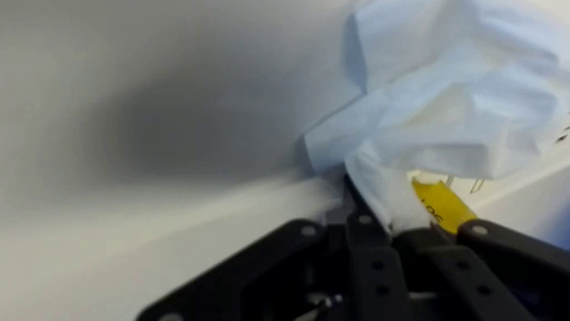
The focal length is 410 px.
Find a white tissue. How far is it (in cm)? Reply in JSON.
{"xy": [480, 67], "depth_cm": 14.4}
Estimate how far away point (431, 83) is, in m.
0.14
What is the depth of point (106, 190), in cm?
11.7
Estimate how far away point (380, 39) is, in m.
0.13
